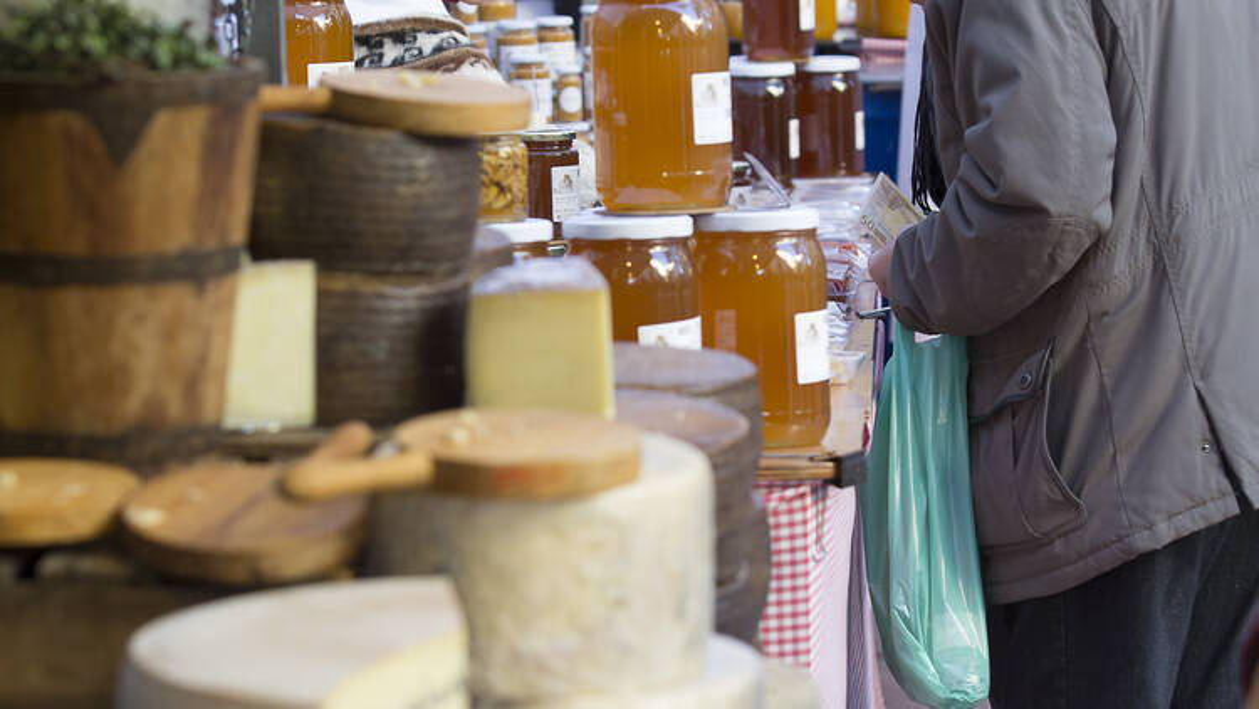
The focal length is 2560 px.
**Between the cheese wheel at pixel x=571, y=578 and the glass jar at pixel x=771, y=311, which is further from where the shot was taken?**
The glass jar

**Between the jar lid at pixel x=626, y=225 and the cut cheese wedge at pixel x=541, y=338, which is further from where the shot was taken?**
The jar lid

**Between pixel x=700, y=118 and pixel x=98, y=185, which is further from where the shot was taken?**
Pixel x=700, y=118

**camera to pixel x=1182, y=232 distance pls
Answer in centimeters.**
About 312 centimetres

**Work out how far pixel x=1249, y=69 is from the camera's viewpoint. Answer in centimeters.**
About 320 centimetres

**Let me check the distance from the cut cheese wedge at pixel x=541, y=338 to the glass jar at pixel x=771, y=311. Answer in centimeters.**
About 106 centimetres

